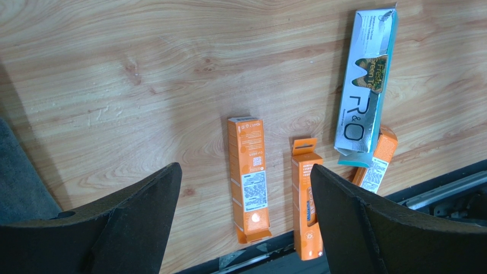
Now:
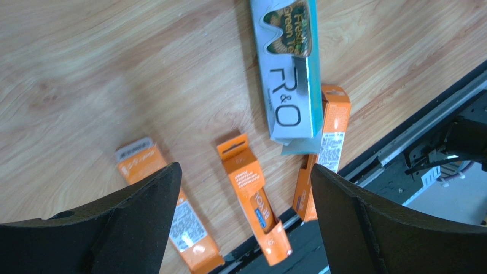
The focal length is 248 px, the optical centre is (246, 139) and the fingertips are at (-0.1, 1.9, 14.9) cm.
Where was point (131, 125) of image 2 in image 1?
[244, 105]
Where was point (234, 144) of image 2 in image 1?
[305, 144]
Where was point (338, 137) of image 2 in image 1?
[383, 165]
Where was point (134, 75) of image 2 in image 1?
[261, 73]
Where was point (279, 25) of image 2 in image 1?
[365, 68]
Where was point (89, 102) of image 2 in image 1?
[227, 80]
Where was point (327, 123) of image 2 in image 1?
[378, 149]
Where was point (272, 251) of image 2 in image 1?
[309, 246]
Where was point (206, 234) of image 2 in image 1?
[266, 206]
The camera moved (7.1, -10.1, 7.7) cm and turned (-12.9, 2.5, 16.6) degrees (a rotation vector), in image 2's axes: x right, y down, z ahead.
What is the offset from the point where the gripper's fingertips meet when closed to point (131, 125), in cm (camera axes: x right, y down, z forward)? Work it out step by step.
Same point in image 1: (244, 105)
Lens distortion: small
With the camera's turn undone = (244, 105) rotated by (12.9, -2.5, -16.6) degrees = (214, 50)
Parallax in x = 214 − 131 = 83 px
Pixels from centre = 214 − 246 = -32 px
Depth = (focal length × move right − pixels from centre × move ahead) ÷ parallax = (248 × 7.1 − (-32) × 7.7) ÷ 83 = (1760.8 − (-246.4)) ÷ 83 = 2007.2 ÷ 83 = 24.2 cm
Right of the camera ≈ -11.4 cm
Down from the camera ≈ -1.3 cm
Offset = (right, down, depth) − fingertips = (-11.4, -1.3, 24.2) − (-0.1, 1.9, 14.9) = (-11.3, -3.2, 9.3) cm
Would the fingertips close on that exact spot? no
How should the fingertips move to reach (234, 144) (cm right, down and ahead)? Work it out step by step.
Same point in image 1: (305, 144)
Lens distortion: small
With the camera's turn undone = (305, 144) rotated by (12.9, -2.5, -16.6) degrees = (286, 72)
Parallax in y = 72 − 144 = -72 px
Pixels from centre = 72 − 139 = -67 px
Depth = (focal length × move down − pixels from centre × move ahead) ÷ parallax = (248 × (-10.1) − (-67) × 7.7) ÷ (-72) = (-2504.8 − (-515.9)) ÷ (-72) = -1988.9 ÷ (-72) = 27.6 cm
Right of the camera = (x − centre x) × depth ÷ focal length = (234 − 246) × 27.6 ÷ 248 = -1.3 cm
Down from the camera = (y − centre y) × depth ÷ focal length = (144 − 139) × 27.6 ÷ 248 = 0.6 cm
Offset = (right, down, depth) − fingertips = (-1.3, 0.6, 27.6) − (-0.1, 1.9, 14.9) = (-1.2, -1.3, 12.7) cm
Would the fingertips close on that exact spot? no
